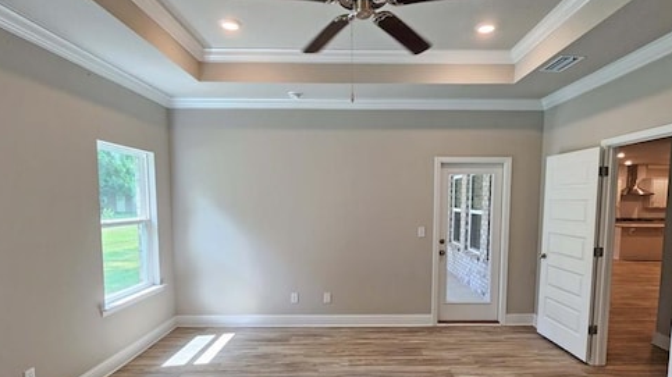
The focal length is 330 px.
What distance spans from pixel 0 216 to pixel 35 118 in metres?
0.70

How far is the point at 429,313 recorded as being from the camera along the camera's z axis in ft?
12.9

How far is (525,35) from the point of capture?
277cm

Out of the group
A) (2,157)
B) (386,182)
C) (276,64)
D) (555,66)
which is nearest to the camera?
(2,157)

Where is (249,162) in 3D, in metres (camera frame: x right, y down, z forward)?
(-1.01, -0.31, 4.05)

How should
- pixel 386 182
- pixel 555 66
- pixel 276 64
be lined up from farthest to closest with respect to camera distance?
1. pixel 386 182
2. pixel 276 64
3. pixel 555 66

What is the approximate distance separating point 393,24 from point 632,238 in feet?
29.3

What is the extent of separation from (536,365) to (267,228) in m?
3.17

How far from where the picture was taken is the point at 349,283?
4012mm

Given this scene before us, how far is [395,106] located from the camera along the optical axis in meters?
3.90

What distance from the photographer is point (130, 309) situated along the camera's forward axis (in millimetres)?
3334

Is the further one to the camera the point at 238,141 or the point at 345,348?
the point at 238,141

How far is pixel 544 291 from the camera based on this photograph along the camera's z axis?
11.6 ft

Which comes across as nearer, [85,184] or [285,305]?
[85,184]

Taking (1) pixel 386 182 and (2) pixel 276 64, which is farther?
(1) pixel 386 182

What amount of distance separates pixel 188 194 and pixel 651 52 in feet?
15.1

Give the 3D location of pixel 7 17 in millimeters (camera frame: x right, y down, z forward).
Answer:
(-1989, -1038, 2210)

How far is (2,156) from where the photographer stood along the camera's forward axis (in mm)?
2236

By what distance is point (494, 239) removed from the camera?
392 cm

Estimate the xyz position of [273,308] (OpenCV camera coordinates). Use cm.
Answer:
(-75, 148, 406)

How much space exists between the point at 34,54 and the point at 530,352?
4860 mm

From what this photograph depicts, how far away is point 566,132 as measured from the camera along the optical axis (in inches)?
135

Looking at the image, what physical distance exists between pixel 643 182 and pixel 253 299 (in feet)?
31.1
